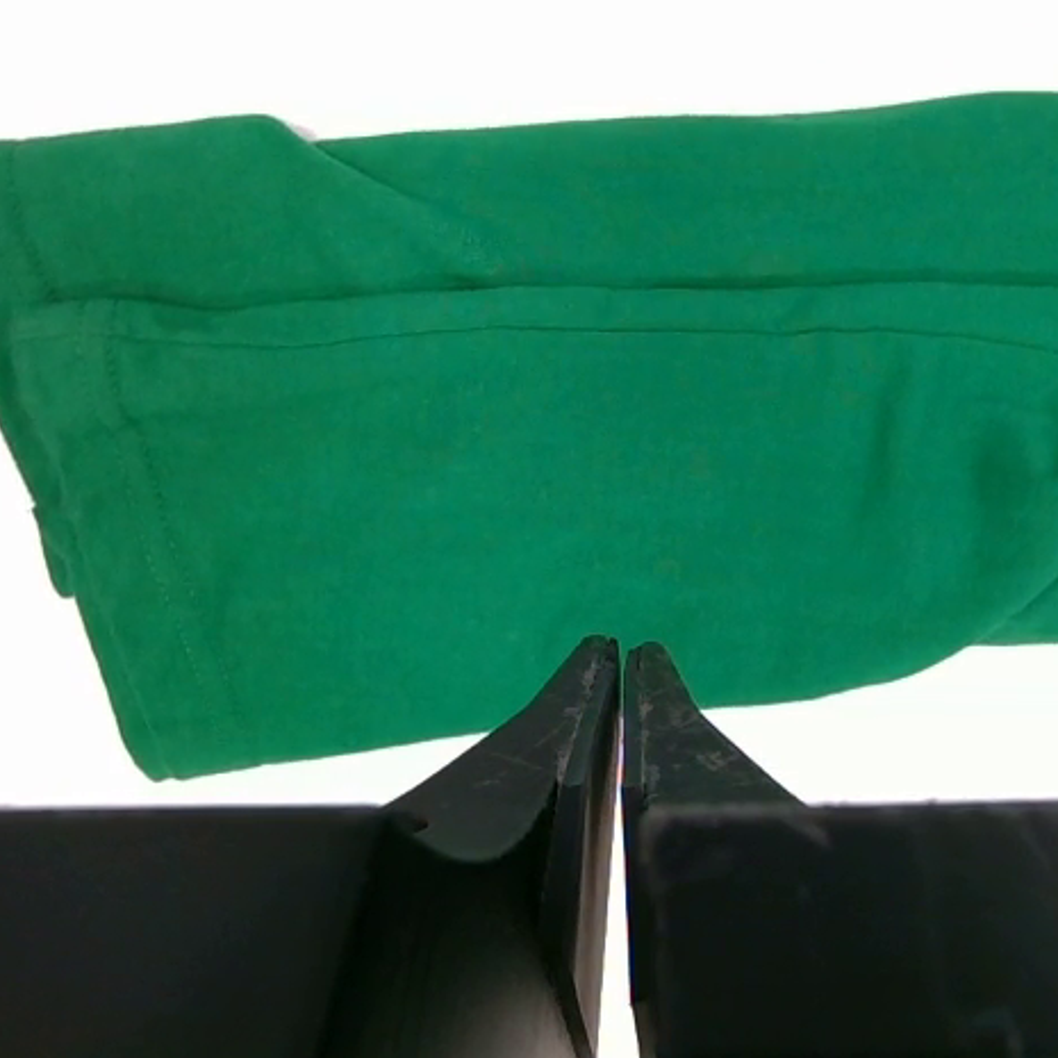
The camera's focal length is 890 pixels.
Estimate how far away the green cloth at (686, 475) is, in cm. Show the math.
Real size ≈ 15.9 cm
Edges: (648, 120), (712, 704)
Apparent size = √((712 − 648)² + (704 − 120)²) = 587 px
Depth = focal length × real size ÷ apparent size = 890 × 15.9 ÷ 587 = 24.1 cm
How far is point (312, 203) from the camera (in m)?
0.21
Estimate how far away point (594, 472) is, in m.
0.23
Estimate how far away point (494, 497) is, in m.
0.23
